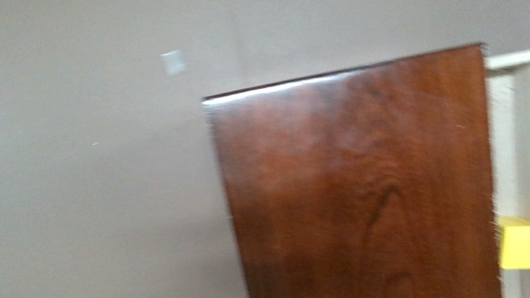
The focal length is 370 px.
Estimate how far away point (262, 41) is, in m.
0.520
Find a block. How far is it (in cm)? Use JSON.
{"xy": [521, 243], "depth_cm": 41.2}
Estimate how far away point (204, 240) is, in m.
0.578
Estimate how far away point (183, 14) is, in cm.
51.0
